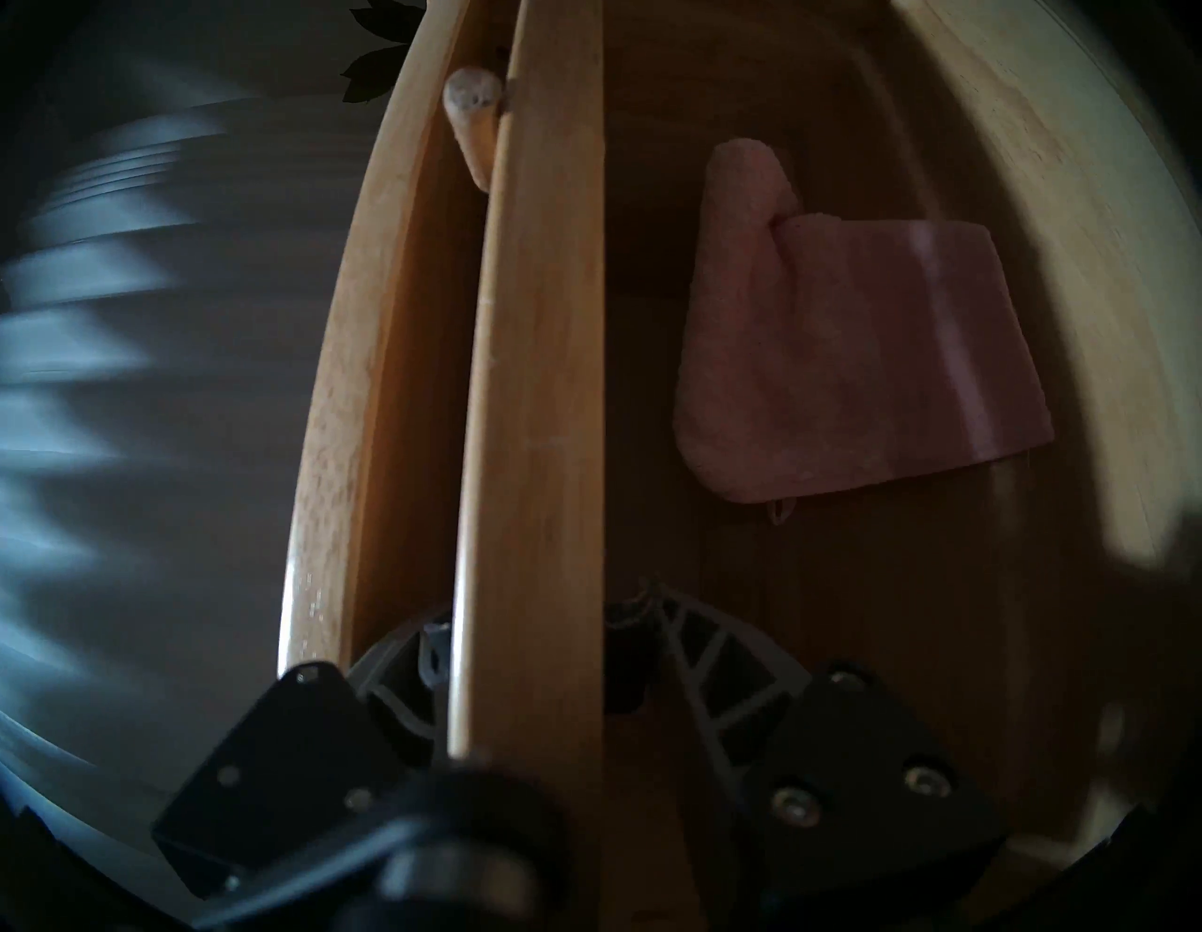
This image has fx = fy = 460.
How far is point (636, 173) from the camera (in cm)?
30.1
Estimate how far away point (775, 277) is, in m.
0.22
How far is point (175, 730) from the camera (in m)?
0.69
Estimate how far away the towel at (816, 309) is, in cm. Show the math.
Actual size ≈ 14.4 cm
Edges: (683, 335), (1003, 273)
Apparent size = √((1003 - 683)² + (335 - 273)²) = 326 px
Distance = focal length × actual size / apparent size = 460 × 14.4 / 326 = 20.3 cm
